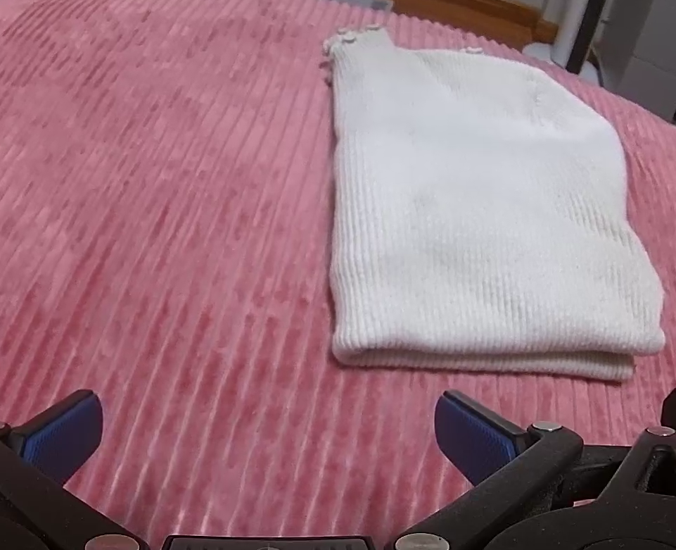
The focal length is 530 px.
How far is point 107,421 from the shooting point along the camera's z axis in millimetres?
239

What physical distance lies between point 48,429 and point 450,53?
0.406 m

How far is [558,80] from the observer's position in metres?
0.459

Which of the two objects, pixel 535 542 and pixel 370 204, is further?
pixel 370 204

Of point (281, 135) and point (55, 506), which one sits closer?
point (55, 506)

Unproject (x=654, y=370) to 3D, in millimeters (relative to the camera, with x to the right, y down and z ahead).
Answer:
(203, 59, 288)

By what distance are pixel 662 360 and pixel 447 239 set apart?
0.550 ft

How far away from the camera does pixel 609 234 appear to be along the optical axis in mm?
296

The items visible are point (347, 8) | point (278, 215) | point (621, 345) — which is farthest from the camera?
point (347, 8)

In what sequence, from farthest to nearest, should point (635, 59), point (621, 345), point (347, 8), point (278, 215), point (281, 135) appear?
point (635, 59) → point (347, 8) → point (281, 135) → point (278, 215) → point (621, 345)

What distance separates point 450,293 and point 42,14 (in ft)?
1.658

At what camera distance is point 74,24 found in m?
0.447

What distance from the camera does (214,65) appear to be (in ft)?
1.380

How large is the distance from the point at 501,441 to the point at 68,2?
598 mm

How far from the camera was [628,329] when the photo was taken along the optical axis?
26.4 cm

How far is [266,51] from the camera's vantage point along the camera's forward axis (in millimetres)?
440

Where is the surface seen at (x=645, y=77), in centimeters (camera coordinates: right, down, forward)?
(84.4, -51.5, 117.3)

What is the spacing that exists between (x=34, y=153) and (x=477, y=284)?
32.7 centimetres

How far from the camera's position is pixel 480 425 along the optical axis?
0.400ft

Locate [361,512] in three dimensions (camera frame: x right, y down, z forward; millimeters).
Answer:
(14, 109, 227)

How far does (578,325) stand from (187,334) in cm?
21.1

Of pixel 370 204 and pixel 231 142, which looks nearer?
pixel 370 204

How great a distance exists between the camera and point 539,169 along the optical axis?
1.096 ft
